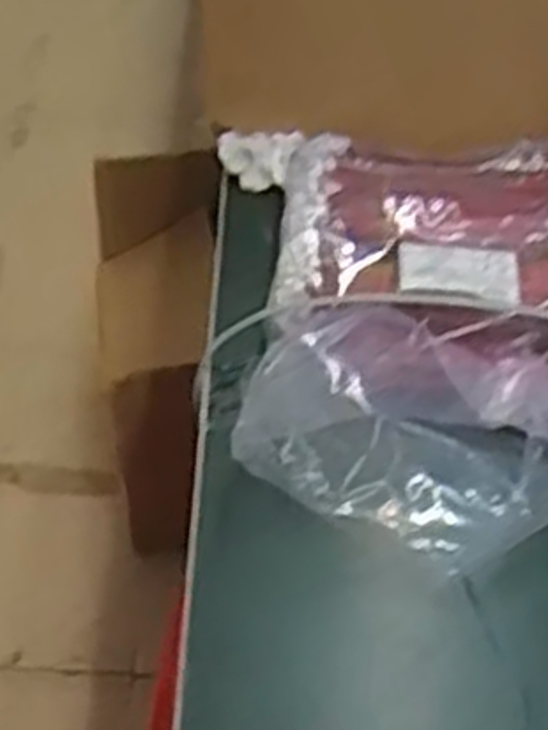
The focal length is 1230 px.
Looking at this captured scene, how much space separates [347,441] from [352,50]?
0.239m

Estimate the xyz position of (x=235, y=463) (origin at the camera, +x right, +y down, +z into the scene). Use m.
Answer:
(-0.021, 0.054, 0.664)

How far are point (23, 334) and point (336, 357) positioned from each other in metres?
1.036

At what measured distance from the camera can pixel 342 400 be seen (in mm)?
642

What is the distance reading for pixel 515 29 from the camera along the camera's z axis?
2.375 feet

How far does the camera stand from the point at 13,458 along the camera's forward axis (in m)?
1.506

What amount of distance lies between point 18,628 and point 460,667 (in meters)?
0.897

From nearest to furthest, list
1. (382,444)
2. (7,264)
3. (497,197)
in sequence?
(382,444) < (497,197) < (7,264)

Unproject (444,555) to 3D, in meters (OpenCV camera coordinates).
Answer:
(0.088, 0.099, 0.632)

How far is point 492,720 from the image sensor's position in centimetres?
58.5

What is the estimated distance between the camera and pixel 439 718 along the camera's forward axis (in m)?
0.588

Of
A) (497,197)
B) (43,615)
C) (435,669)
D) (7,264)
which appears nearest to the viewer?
(435,669)

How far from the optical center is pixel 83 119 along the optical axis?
5.871 ft

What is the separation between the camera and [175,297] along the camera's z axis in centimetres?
147.9

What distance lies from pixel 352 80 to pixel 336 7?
4.7 cm

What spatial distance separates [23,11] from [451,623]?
1.533 m

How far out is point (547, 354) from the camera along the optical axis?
2.226 ft

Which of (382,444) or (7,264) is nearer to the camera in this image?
(382,444)

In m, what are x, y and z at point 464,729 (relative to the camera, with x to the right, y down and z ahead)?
(0.092, 0.176, 0.584)

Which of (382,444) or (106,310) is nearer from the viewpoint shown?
(382,444)

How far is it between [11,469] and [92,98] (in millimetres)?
604

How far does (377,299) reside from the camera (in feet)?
2.214

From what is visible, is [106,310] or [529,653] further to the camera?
[106,310]
